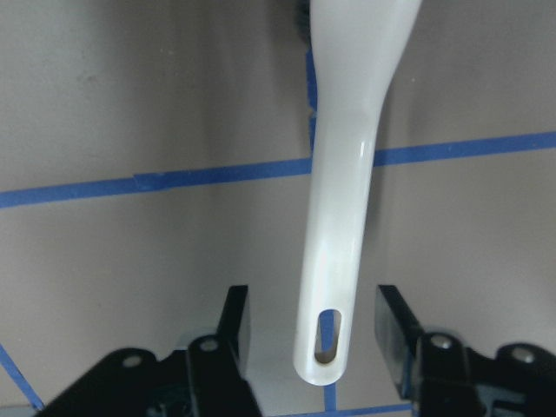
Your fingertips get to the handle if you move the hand 2 centimeters to the right, 10 centimeters up and 1 centimeter forward.
